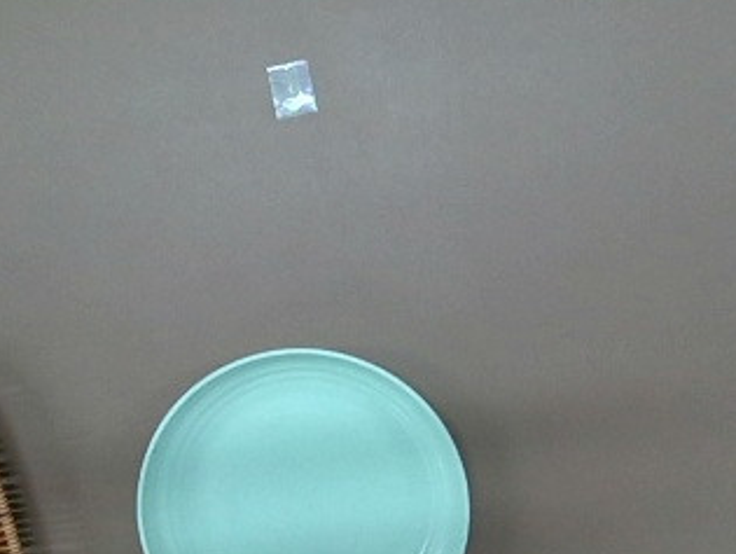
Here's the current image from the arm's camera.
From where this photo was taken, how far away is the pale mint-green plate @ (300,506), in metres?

I'd estimate 0.546 metres.

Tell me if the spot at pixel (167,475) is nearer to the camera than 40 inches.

yes

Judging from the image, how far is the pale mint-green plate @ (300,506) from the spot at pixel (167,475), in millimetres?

Roughly 83 millimetres in a straight line.

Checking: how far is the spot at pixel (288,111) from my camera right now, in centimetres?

That's 54.1 centimetres.

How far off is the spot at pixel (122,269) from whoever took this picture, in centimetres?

Roughly 54.5 centimetres.

